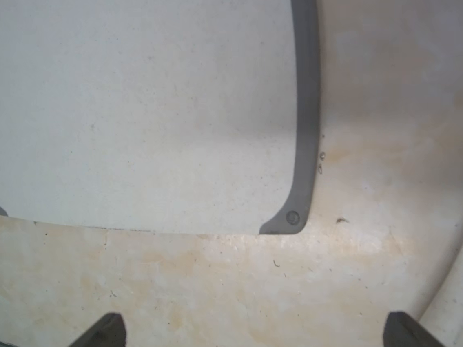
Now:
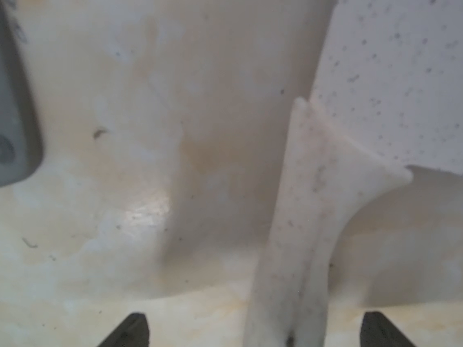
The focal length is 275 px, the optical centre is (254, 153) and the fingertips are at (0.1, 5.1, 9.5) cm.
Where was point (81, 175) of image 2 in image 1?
[321, 238]
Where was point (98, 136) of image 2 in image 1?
[339, 222]
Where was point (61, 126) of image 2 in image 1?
[321, 213]
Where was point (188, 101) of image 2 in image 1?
[397, 217]
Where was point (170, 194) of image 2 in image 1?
[369, 261]
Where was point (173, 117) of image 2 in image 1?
[385, 222]
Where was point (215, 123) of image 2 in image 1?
[410, 232]
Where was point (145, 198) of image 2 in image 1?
[353, 259]
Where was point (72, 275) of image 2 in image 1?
[291, 288]
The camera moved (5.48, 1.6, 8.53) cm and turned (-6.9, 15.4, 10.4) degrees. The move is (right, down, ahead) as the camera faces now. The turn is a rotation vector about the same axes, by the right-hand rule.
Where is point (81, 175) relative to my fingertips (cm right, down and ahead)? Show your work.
Same point in image 1: (321, 238)
Lens distortion: small
Corrected for the turn = (321, 238) rotated by (6.9, -15.4, -10.4) degrees = (256, 195)
Parallax in x = 256 - 81 = 175 px
Pixels from centre = 256 - 254 = 2 px
Depth = (focal length * move right - pixels from centre * move ahead) / parallax = (275 * 5.48 - 2 * 8.53) / 175 = (1507 - 17.06) / 175 = 1489.94 / 175 = 8.5 cm
Right of the camera = (x - centre x) * depth / focal length = (81 - 254) * 8.5 / 275 = -5.3 cm
Down from the camera = (y - centre y) * depth / focal length = (175 - 153) * 8.5 / 275 = 0.7 cm
From the fingertips = (right, down, depth) - fingertips = (-5.3, 0.7, 8.5) - (0.1, 5.1, 9.5) = (-5.4, -4.4, -1.0) cm
Is that point where the fingertips would close? no
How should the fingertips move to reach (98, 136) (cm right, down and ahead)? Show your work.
Same point in image 1: (339, 222)
Lens distortion: small
Corrected for the turn = (339, 222) rotated by (6.9, -15.4, -10.4) degrees = (269, 176)
Parallax in x = 269 - 98 = 171 px
Pixels from centre = 269 - 254 = 15 px
Depth = (focal length * move right - pixels from centre * move ahead) / parallax = (275 * 5.48 - 15 * 8.53) / 171 = (1507 - 127.95) / 171 = 1379.05 / 171 = 8.1 cm
Right of the camera = (x - centre x) * depth / focal length = (98 - 254) * 8.1 / 275 = -4.6 cm
Down from the camera = (y - centre y) * depth / focal length = (136 - 153) * 8.1 / 275 = -0.5 cm
From the fingertips = (right, down, depth) - fingertips = (-4.6, -0.5, 8.1) - (0.1, 5.1, 9.5) = (-4.7, -5.6, -1.4) cm
Is that point where the fingertips would close? no
